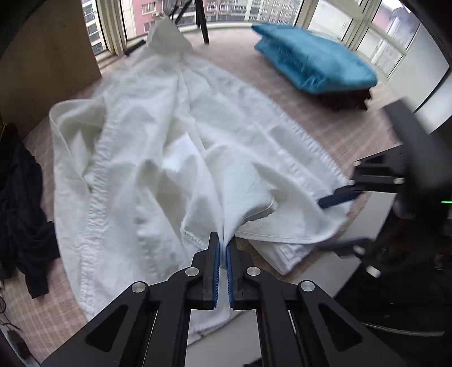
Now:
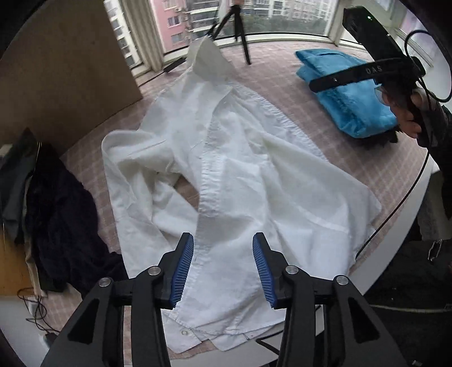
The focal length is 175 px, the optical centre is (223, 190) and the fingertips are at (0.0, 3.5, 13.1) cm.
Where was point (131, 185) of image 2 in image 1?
[68, 145]
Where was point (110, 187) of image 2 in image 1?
[55, 154]
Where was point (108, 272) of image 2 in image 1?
[42, 242]
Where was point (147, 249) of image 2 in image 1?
[77, 213]
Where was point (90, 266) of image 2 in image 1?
[27, 236]
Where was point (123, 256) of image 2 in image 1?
[55, 222]
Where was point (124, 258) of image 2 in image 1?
[56, 224]
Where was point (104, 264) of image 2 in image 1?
[38, 232]
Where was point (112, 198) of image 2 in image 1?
[55, 164]
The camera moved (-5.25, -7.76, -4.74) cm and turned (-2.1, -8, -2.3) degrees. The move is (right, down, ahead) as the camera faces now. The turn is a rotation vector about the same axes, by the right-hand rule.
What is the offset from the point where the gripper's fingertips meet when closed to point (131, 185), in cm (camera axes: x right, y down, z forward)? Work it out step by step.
In image 1: (68, 145)
Lens distortion: too large to triangulate
Estimated depth: about 26.5 cm
Right of the camera: about -15.6 cm
Down from the camera: about -0.8 cm
From the fingertips = (right, down, depth) - fingertips = (-15.6, -0.8, 26.5) - (0.0, 3.5, 13.1) = (-15.6, -4.3, 13.4) cm
Between the fingers? no
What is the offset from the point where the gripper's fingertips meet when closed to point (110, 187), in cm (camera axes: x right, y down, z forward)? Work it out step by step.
In image 1: (55, 154)
Lens distortion: too large to triangulate
Estimated depth: about 26.9 cm
Right of the camera: about -20.5 cm
Down from the camera: about -0.5 cm
From the fingertips = (right, down, depth) - fingertips = (-20.5, -0.5, 26.9) - (0.0, 3.5, 13.1) = (-20.5, -4.0, 13.8) cm
Between the fingers? no
